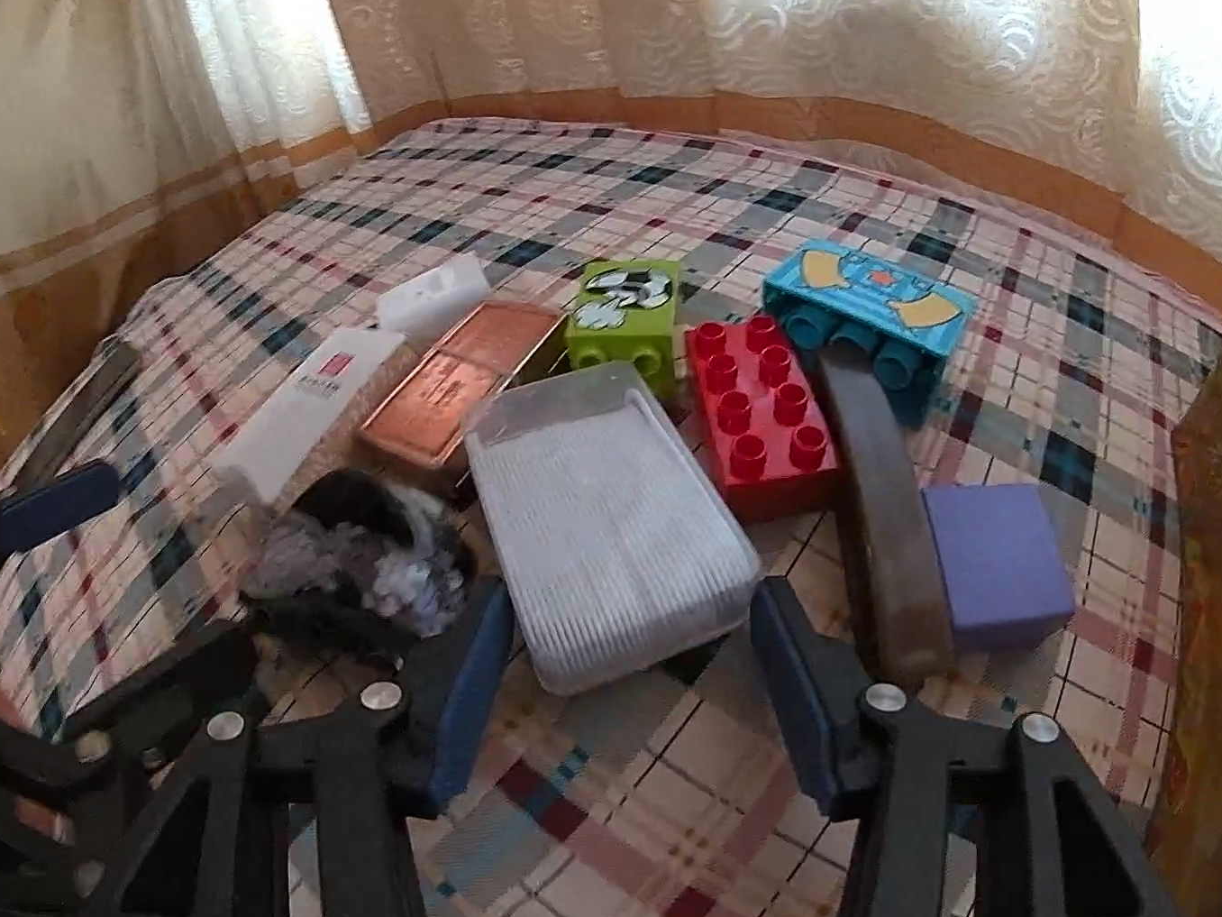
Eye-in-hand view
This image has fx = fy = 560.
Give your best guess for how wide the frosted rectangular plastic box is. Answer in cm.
Something like 5.2 centimetres.

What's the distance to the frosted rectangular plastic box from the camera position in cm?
Depth: 11.7 centimetres.

